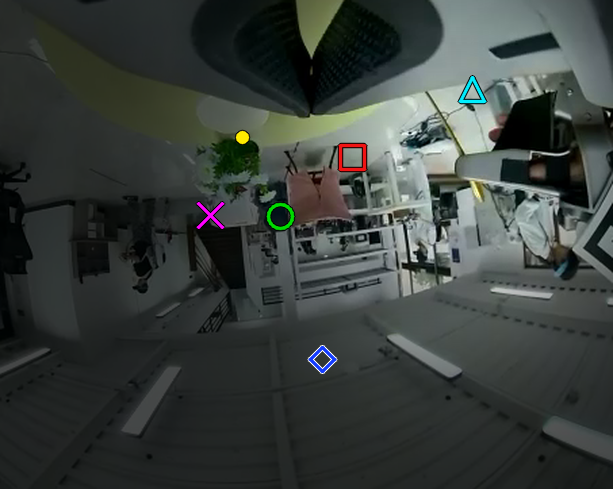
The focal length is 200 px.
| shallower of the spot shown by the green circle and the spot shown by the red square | the spot shown by the red square |
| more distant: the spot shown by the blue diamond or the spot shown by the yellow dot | the spot shown by the blue diamond |
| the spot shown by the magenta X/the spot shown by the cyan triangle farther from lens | the spot shown by the magenta X |
